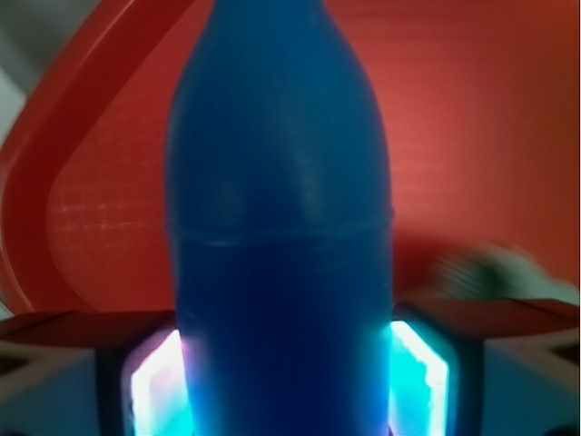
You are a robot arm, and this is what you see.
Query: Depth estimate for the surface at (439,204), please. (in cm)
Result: In camera coordinates, the surface at (439,204) has a depth of 14.1 centimetres.
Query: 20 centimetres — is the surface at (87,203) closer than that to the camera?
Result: yep
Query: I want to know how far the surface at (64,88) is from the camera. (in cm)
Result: The surface at (64,88) appears at a camera distance of 11.6 centimetres.
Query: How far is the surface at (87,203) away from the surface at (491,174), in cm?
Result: The surface at (491,174) lies at a distance from the surface at (87,203) of about 19.3 centimetres.
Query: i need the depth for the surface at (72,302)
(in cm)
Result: The camera is separated from the surface at (72,302) by 14.2 centimetres.
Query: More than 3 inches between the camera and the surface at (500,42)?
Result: yep
